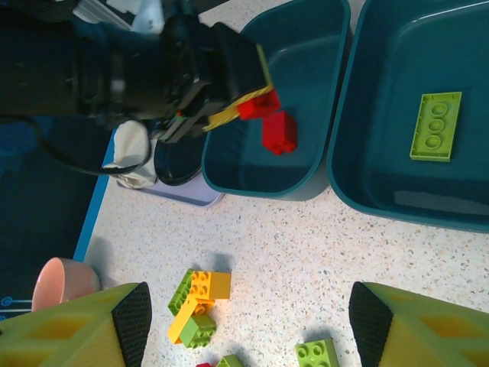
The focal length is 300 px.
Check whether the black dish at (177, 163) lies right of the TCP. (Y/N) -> N.
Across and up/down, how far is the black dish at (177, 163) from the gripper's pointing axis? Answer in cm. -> Left: 11.5 centimeters, down: 11.2 centimeters.
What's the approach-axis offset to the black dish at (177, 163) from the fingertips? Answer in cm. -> Roughly 39.2 centimeters.
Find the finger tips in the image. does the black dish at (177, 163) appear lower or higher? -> Higher.
